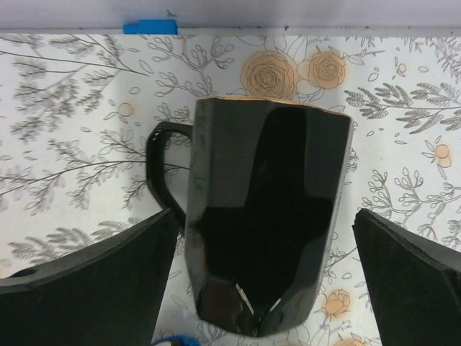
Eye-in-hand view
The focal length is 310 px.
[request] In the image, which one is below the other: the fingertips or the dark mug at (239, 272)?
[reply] The dark mug at (239, 272).
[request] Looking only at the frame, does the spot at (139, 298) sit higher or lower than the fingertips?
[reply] Lower.
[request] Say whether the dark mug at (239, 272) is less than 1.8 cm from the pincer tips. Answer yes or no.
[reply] No.
